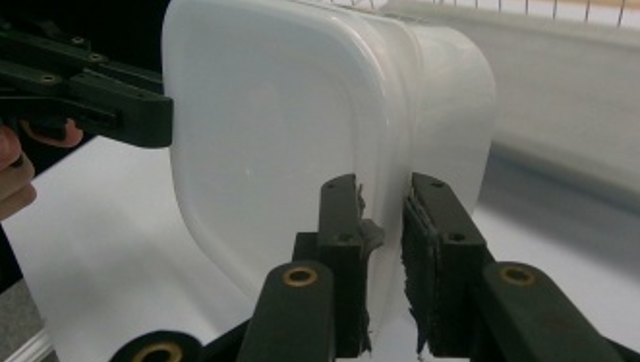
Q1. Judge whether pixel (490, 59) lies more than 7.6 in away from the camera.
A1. Yes.

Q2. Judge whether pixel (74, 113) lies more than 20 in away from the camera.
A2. No.

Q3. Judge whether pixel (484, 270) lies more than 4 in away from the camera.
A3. No.

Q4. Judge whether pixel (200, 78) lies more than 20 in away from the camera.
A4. No.

